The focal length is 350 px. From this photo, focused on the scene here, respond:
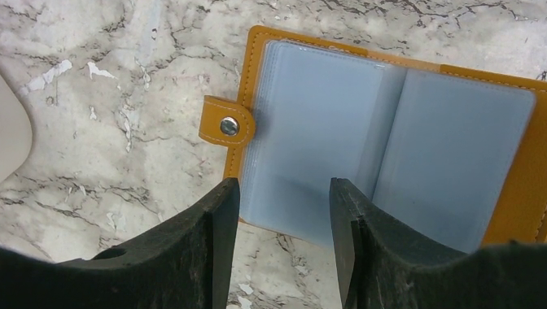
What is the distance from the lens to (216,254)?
0.348 feet

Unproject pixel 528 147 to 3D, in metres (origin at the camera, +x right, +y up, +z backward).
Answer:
(0.106, 0.003, -0.137)

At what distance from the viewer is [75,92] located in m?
0.216

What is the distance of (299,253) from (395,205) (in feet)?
0.224

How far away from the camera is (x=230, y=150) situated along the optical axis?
0.186 m

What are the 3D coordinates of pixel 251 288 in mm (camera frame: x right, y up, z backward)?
(-12, -79, -214)

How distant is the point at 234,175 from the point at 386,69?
0.094 metres

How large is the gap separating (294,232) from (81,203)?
14.3 cm

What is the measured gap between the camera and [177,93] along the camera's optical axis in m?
0.198

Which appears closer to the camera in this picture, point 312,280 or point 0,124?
point 312,280

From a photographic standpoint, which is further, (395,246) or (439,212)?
(439,212)

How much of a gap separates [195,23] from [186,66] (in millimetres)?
23

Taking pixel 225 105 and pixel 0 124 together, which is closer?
pixel 225 105

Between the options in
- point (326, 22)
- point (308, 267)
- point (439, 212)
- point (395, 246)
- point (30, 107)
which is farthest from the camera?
point (30, 107)

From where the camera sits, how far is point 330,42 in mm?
166

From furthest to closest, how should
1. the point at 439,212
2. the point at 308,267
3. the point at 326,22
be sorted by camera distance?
the point at 308,267, the point at 326,22, the point at 439,212

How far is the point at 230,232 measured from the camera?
0.129 m

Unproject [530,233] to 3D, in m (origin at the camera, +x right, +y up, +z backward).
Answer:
(0.112, -0.035, -0.146)

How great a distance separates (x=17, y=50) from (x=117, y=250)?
0.667ft

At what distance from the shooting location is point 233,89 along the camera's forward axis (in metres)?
0.188

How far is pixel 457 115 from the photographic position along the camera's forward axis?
0.447 ft

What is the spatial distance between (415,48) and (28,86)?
226 mm

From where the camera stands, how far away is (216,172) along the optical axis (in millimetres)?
202
